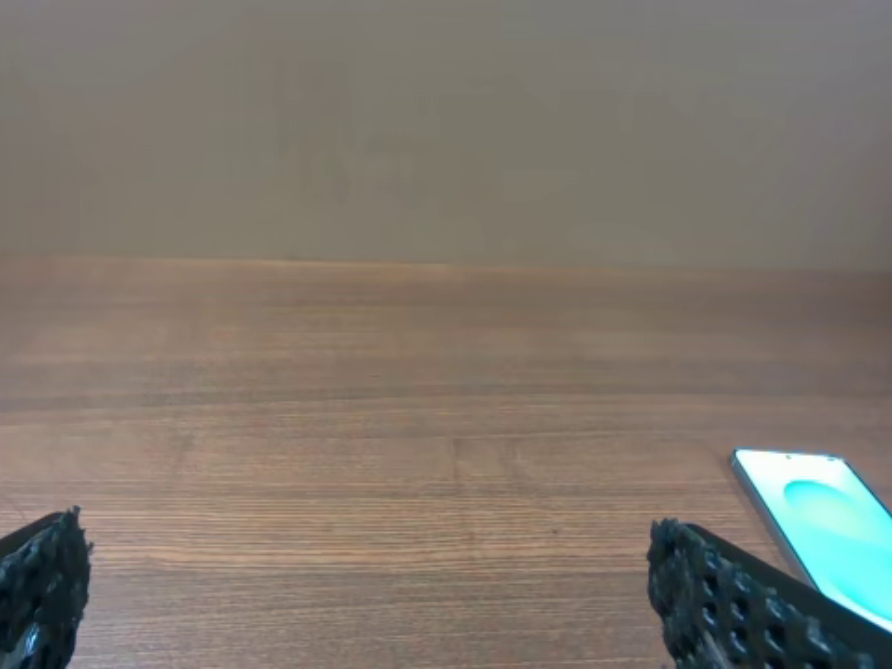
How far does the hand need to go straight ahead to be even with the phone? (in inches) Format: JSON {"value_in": 6.6}
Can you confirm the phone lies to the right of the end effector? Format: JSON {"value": true}
